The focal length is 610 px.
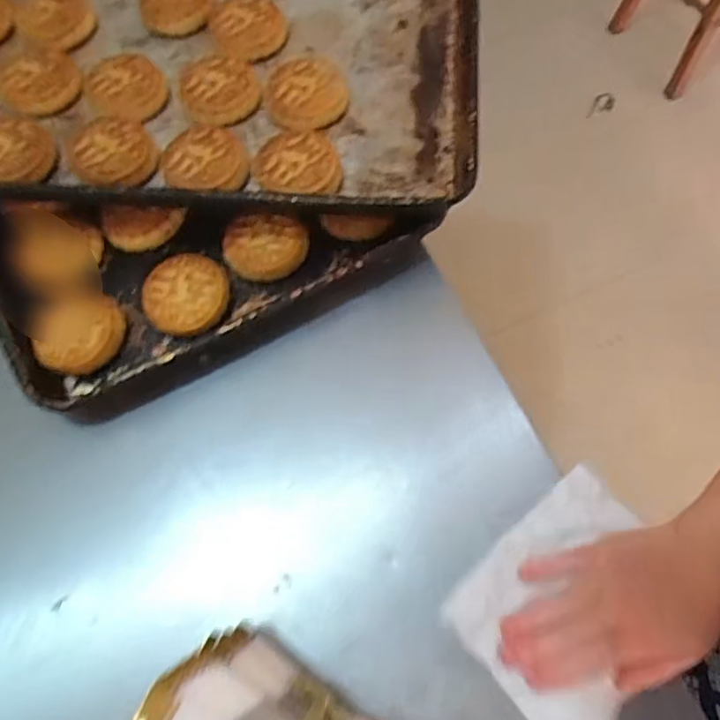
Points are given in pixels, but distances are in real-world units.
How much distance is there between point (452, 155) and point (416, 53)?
0.136m

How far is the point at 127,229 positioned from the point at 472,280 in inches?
37.26

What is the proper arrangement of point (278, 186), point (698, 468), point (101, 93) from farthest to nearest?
point (698, 468) → point (101, 93) → point (278, 186)

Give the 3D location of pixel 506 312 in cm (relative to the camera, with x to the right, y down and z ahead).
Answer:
(33.1, -10.7, 139.1)

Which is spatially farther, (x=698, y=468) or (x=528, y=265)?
(x=528, y=265)

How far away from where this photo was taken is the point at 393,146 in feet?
1.894

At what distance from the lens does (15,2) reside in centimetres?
67.1

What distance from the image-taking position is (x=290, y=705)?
392mm

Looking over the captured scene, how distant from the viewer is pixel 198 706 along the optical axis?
1.250 ft

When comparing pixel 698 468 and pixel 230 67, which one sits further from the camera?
pixel 698 468

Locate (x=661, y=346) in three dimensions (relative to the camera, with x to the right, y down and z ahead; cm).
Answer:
(67.4, -3.1, 137.4)

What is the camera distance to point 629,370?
1.328m

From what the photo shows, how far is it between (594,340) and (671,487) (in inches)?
13.72

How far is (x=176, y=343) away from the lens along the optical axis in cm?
56.4

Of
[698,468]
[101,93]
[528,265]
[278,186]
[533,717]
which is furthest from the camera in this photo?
[528,265]

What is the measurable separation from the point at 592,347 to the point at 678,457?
0.943ft

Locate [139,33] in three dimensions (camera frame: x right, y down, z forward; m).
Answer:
(-0.239, -0.356, 0.668)

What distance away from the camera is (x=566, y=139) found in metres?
1.571

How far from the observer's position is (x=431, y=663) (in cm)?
45.5

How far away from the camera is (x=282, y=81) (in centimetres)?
58.6

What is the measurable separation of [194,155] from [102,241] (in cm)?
13.0

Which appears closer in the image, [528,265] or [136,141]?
[136,141]

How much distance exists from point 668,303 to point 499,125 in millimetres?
629
